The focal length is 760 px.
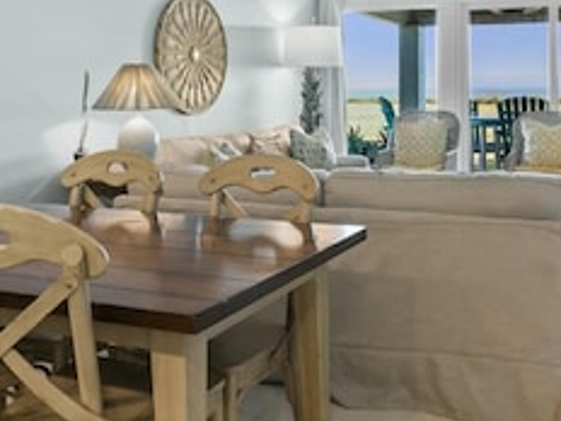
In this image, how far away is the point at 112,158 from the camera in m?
2.81

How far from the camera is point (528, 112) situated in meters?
6.64

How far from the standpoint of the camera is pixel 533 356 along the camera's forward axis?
2.69 meters

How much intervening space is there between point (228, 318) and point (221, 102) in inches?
169

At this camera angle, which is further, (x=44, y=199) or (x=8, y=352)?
(x=44, y=199)

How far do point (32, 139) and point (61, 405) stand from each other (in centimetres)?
278

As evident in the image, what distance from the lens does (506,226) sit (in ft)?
8.73

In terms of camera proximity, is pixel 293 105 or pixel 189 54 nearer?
pixel 189 54

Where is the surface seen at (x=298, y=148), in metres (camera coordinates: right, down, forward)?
(0.15, -0.49, 5.82)

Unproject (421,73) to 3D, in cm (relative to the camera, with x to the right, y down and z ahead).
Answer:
(142, -137, 739)

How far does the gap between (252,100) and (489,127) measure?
7.80ft

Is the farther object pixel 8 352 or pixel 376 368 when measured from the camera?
pixel 376 368

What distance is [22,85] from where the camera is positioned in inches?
162

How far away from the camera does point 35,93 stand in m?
4.19

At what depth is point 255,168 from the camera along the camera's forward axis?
99.8 inches

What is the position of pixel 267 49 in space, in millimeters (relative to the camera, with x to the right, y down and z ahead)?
(-111, -1405, 6492)

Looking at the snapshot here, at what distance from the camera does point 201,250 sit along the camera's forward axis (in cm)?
214

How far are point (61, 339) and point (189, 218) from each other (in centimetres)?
54

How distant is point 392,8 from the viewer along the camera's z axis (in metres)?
7.30

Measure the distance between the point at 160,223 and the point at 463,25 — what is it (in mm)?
5317

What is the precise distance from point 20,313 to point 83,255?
357 millimetres

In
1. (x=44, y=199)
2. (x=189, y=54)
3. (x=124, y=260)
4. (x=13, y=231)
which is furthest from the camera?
(x=189, y=54)

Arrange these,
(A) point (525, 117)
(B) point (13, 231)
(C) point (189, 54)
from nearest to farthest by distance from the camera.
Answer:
1. (B) point (13, 231)
2. (C) point (189, 54)
3. (A) point (525, 117)
